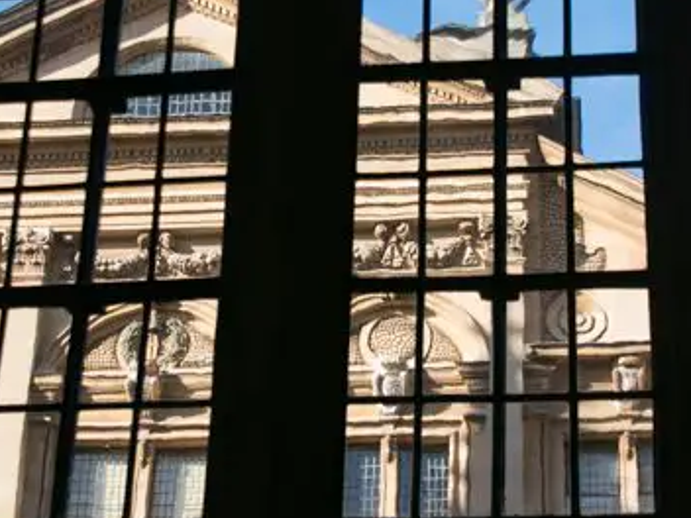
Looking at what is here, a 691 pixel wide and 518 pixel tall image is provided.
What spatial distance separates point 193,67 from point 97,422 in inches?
73.7

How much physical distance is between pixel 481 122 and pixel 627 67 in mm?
705

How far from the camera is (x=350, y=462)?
7.85 metres

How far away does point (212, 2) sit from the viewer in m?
9.10

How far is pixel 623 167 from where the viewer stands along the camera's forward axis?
324 inches

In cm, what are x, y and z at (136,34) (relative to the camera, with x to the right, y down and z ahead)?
(-102, -109, 910)

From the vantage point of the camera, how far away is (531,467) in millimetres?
7750

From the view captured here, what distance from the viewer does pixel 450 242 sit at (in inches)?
329

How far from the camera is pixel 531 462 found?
25.5ft

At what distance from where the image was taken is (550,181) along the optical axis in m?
8.37

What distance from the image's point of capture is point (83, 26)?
9174mm

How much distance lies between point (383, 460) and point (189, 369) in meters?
0.99

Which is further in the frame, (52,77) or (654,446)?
(52,77)

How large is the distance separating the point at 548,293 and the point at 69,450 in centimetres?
219

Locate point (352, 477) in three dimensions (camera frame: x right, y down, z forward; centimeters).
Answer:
(3, 92, 780)

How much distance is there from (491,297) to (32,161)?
91.4 inches

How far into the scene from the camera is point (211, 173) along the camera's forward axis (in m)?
8.79

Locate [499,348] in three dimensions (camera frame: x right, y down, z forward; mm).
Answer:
(662, 384, 7990)

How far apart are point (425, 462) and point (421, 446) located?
2.8 inches

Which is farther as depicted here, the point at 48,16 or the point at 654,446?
the point at 48,16
